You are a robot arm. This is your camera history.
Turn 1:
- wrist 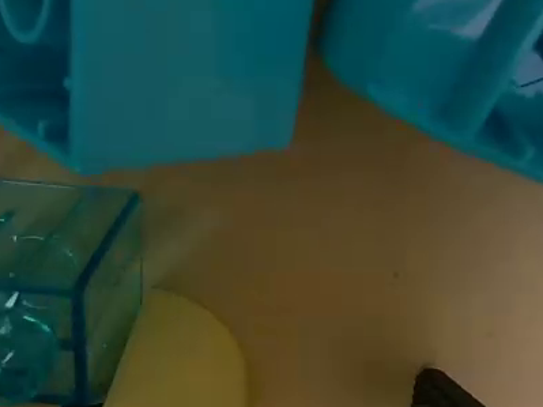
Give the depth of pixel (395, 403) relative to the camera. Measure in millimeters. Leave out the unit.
96
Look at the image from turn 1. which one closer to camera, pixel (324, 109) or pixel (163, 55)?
pixel (163, 55)
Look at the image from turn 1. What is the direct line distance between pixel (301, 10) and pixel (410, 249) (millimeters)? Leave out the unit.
43
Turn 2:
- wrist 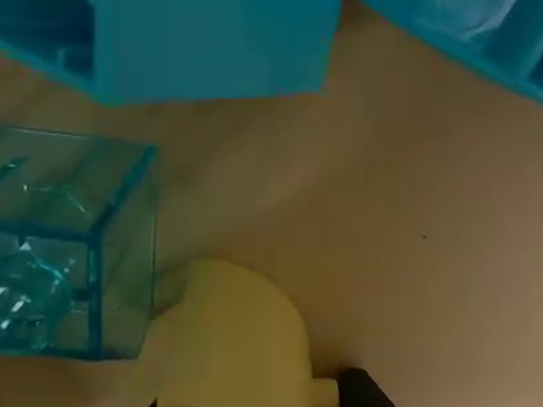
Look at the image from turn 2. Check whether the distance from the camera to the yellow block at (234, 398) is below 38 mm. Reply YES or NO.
NO
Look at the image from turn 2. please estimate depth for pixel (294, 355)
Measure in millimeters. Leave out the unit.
75
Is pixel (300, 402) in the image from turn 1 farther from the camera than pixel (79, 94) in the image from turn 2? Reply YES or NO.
YES
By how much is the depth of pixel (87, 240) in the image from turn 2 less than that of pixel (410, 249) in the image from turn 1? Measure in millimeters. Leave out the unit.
32
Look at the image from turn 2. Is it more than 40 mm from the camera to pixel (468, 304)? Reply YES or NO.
YES
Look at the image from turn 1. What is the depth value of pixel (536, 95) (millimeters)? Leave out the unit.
71
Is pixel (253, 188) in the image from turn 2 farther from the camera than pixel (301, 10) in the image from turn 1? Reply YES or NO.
YES
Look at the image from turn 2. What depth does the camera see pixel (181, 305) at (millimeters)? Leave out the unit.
78
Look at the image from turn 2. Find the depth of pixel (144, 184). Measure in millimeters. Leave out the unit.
71
